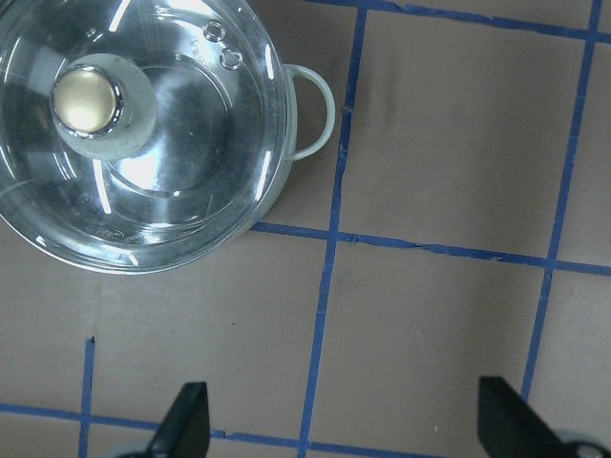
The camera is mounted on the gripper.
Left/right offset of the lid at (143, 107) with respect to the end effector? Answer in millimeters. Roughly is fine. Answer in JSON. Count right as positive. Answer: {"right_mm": -118}
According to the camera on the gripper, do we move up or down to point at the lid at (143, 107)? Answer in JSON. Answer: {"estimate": "up"}
